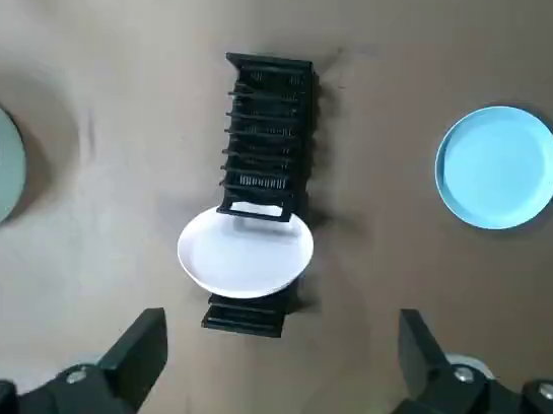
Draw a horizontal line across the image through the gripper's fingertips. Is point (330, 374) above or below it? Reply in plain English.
Point (330, 374) appears below the gripper's fingertips in the image.

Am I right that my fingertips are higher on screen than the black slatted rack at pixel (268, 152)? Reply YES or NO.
NO.

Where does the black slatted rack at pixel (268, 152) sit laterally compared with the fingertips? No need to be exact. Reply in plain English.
The left/right gap between the gripper fingers and the black slatted rack at pixel (268, 152) measures 0.05 m to the left.

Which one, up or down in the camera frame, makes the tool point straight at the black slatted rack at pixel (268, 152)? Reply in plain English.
As shown by the wrist cam, the gripper reaches the black slatted rack at pixel (268, 152) in aim by moving up.

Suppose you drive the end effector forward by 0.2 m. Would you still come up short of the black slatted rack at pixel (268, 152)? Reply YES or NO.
YES

